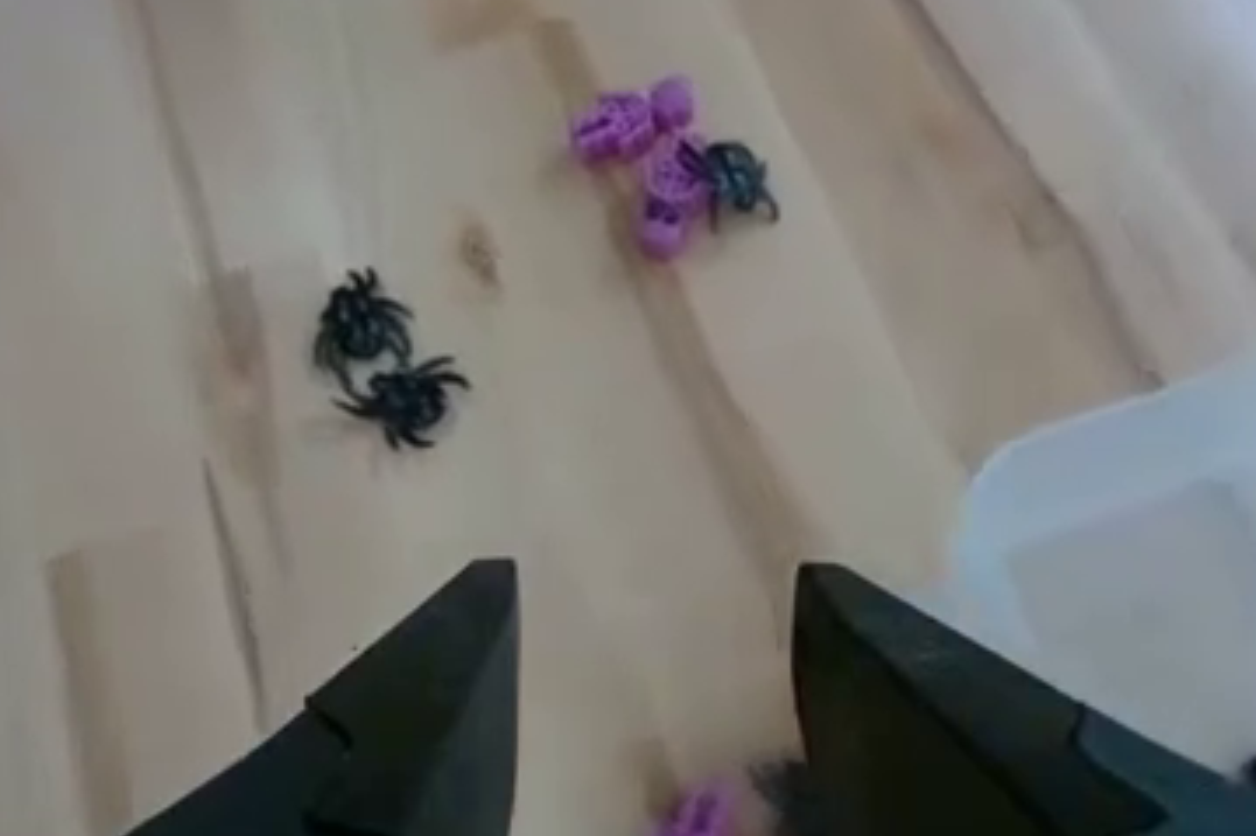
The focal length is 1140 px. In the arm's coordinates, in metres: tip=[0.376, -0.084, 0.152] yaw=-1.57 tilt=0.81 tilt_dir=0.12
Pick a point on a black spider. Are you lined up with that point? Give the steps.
Black spider: pixel (407, 404)
Spot straight below the gripper: (707, 810)
Error right in the image ≈ -0.070 m
Error up in the image ≈ 0.099 m
Image right, in the arm's axes = (cos(yaw), sin(yaw)) = (cos(-1.57), sin(-1.57)) = (0.001, -1.000)
Image up, in the arm's axes = (-sin(yaw), cos(yaw)) = (1.000, 0.001)
Move = error right · image right + error up · image up = -0.070 · (0.001, -1.000) + 0.099 · (1.000, 0.001) = (0.099, 0.070) m
New position = tip + move = (0.376, -0.084) + (0.099, 0.070) = (0.475, -0.014) m
Distance to move = √(0.099² + 0.070²) = 0.121 m
Lined up (within 0.02 m)? 0.121 ≥ 0.02, so no
